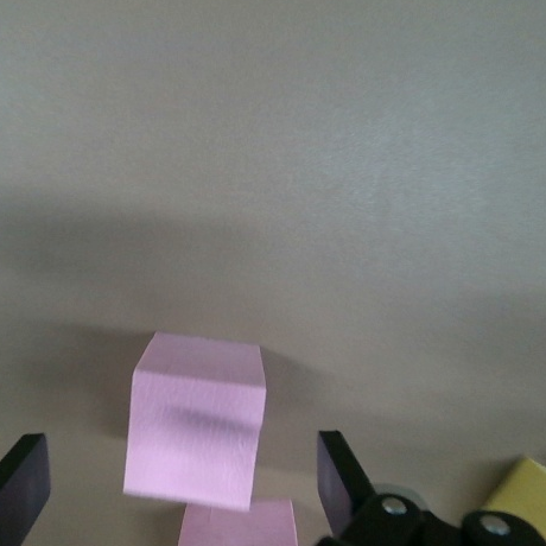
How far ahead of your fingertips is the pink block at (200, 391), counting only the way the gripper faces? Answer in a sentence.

Ignoring sideways offset, the pink block at (200, 391) is ahead of the fingertips along the approach axis by 3.1cm.

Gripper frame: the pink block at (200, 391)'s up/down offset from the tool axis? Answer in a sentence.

Viewed through the wrist-mounted camera, the pink block at (200, 391) is displaced vertically from the gripper's boresight by 0.6cm up.

